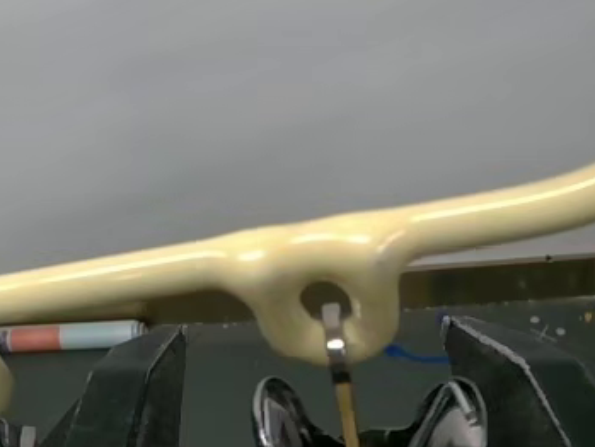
What is the depth value of the spot at (144, 420)? Answer in mm.
73 millimeters
Depth to the spot at (118, 367), please. Answer in mm.
80 millimeters
How far is the spot at (261, 263) from me, looking through this camera? Answer in mm.
87 millimeters
